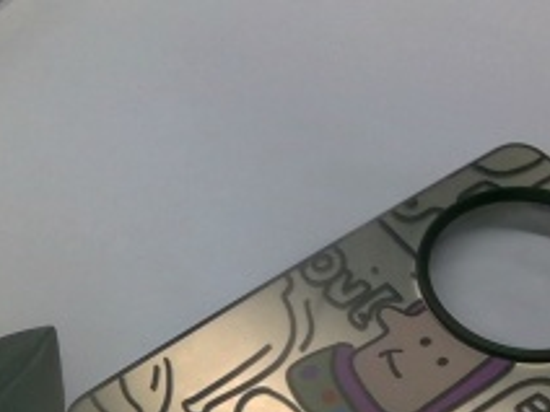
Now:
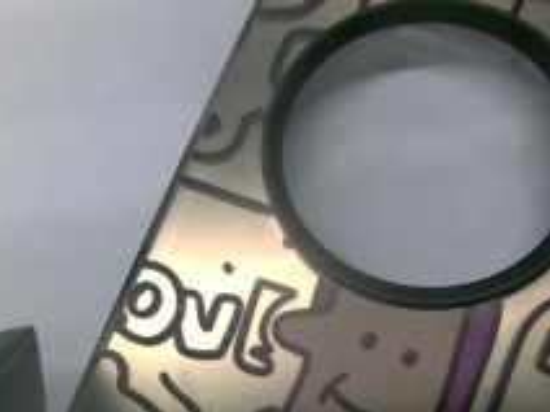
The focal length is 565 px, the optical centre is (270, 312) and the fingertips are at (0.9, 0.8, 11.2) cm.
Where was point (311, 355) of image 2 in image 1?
[389, 332]
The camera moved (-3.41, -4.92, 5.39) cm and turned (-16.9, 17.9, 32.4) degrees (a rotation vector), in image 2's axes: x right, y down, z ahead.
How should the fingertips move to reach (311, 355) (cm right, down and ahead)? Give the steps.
In image 1: (389, 332)
Lens distortion: small
With the camera's turn undone = (389, 332) rotated by (16.9, -17.9, -32.4) degrees = (164, 151)
Shift in y = 151 - 355 = -204 px
Pixels from centre = 151 - 312 = -161 px
Depth = (focal length * move down - pixels from centre * move ahead) / shift = (565 * (-4.92) - (-161) * 5.39) / (-204) = (-2779.8 - (-867.79)) / (-204) = -1912.01 / (-204) = 9.4 cm
Right of the camera = (x - centre x) * depth / focal length = (311 - 270) * 9.4 / 565 = 0.7 cm
Down from the camera = (y - centre y) * depth / focal length = (355 - 312) * 9.4 / 565 = 0.7 cm
From the fingertips = (right, down, depth) - fingertips = (0.7, 0.7, 9.4) - (0.9, 0.8, 11.2) = (-0.2, -0.1, -1.8) cm
If I closed now, would that point be between the fingertips? yes
